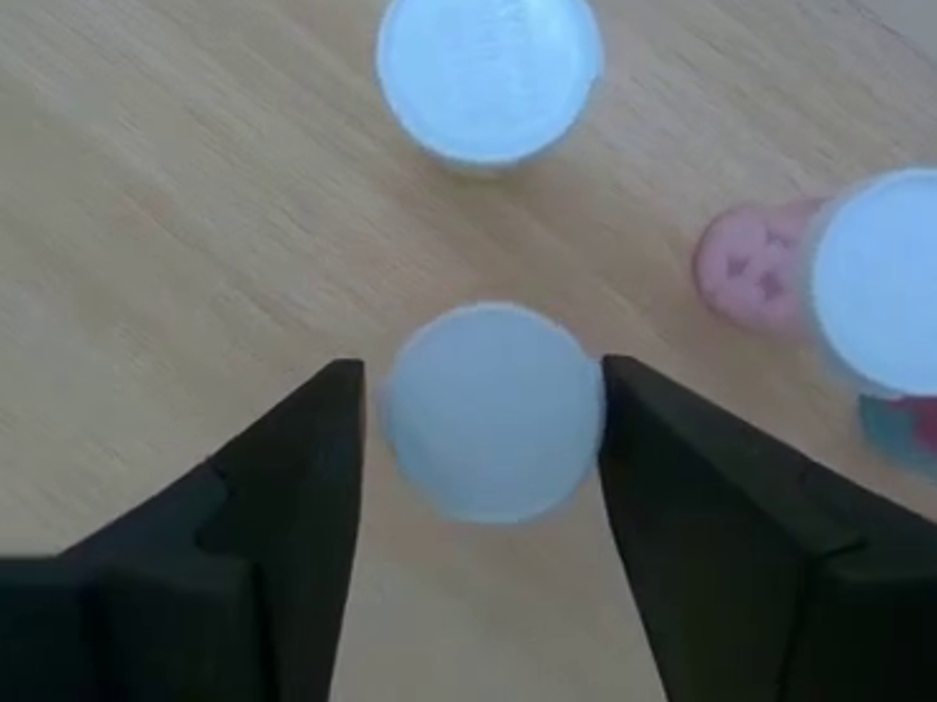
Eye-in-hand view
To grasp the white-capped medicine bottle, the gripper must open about 2.5 centimeters.
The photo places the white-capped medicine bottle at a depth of 9.5 centimeters.
